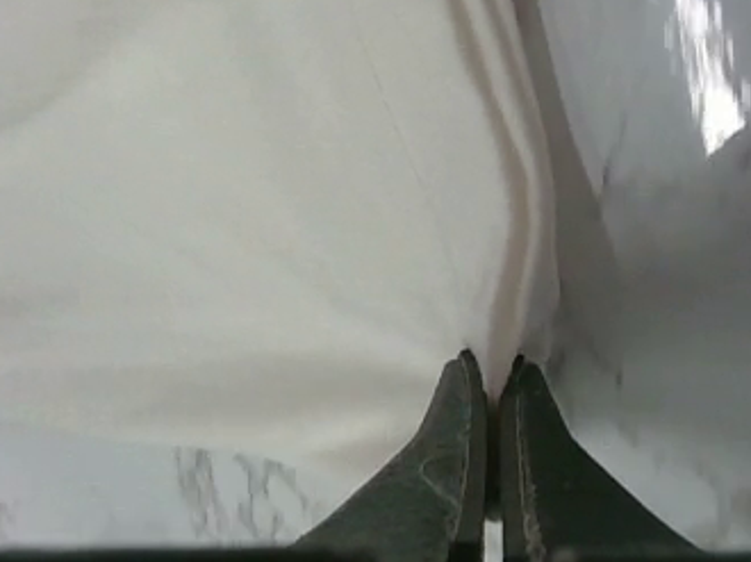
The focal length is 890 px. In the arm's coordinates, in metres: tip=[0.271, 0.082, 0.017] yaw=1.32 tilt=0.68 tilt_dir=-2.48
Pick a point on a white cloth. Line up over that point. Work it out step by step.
White cloth: at (167, 144)
Where the gripper would land: (520, 363)
Error right in the image ≈ -0.081 m
Error up in the image ≈ 0.026 m
Image right, in the arm's axes = (cos(yaw), sin(yaw)) = (cos(1.32), sin(1.32)) = (0.248, 0.969)
Image up, in the arm's axes = (-sin(yaw), cos(yaw)) = (-0.969, 0.248)
Move = error right · image right + error up · image up = -0.081 · (0.248, 0.969) + 0.026 · (-0.969, 0.248) = (-0.045, -0.072) m
Target = tip + move = (0.271, 0.082) + (-0.045, -0.072) = (0.226, 0.010) m
Distance to move = √((-0.045)² + (-0.072)²) = 0.085 m
Lined up before the move (within 0.02 m)? 0.085 ≥ 0.02, so no
